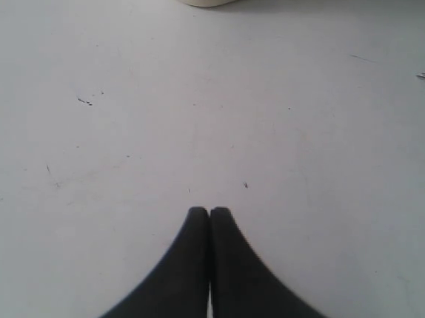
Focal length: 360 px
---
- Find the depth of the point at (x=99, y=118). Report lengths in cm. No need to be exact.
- approximately 26 cm
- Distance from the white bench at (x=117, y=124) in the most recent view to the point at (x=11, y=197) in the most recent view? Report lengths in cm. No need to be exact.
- approximately 8 cm
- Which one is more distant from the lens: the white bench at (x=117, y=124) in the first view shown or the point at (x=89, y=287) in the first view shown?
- the white bench at (x=117, y=124) in the first view shown
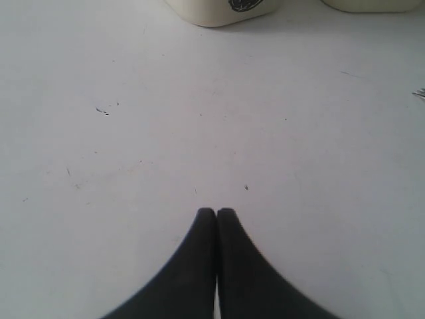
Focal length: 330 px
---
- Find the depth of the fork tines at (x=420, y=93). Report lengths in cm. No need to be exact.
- approximately 36 cm
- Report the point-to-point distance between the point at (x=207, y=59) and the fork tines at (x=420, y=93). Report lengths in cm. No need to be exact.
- approximately 23 cm
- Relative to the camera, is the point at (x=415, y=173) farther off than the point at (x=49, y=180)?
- yes
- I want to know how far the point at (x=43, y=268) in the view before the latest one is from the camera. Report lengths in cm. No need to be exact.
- approximately 19 cm
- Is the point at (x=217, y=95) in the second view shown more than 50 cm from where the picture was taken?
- no
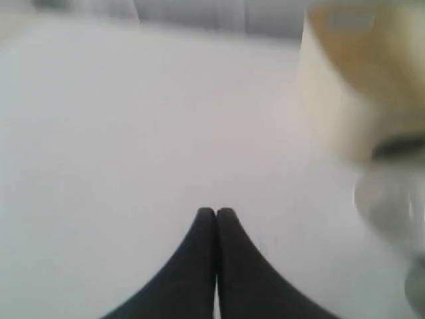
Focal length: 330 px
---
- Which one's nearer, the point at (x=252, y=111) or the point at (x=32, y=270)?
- the point at (x=32, y=270)
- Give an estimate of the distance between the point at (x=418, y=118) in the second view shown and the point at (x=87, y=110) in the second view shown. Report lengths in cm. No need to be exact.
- approximately 32 cm
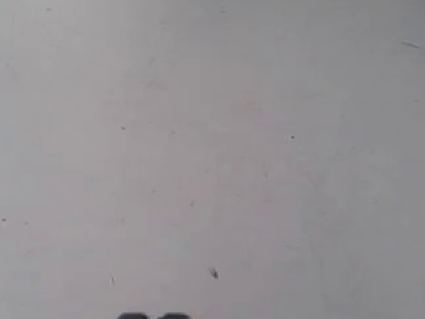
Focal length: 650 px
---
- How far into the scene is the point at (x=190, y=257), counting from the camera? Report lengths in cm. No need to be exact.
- approximately 25 cm
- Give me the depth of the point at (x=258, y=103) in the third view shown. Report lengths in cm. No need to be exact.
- approximately 56 cm
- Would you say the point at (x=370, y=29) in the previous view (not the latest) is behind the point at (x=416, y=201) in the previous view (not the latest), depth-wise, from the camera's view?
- yes
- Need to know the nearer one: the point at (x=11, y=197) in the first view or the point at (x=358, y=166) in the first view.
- the point at (x=11, y=197) in the first view
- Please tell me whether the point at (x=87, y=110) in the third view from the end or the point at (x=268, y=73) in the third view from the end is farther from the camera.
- the point at (x=268, y=73) in the third view from the end
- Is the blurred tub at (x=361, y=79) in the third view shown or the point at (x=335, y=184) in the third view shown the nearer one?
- the point at (x=335, y=184) in the third view shown
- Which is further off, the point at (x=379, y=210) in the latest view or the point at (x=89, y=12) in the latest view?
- the point at (x=89, y=12) in the latest view
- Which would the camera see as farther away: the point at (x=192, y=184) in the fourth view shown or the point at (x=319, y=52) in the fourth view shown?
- the point at (x=319, y=52) in the fourth view shown
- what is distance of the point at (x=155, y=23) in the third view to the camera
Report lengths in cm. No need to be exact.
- approximately 75 cm
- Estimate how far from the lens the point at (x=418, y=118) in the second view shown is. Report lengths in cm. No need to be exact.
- approximately 33 cm
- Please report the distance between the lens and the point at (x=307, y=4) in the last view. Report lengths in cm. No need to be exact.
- approximately 41 cm
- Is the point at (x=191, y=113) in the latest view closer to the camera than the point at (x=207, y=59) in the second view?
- yes
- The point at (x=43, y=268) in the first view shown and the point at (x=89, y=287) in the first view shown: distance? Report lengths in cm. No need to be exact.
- approximately 3 cm
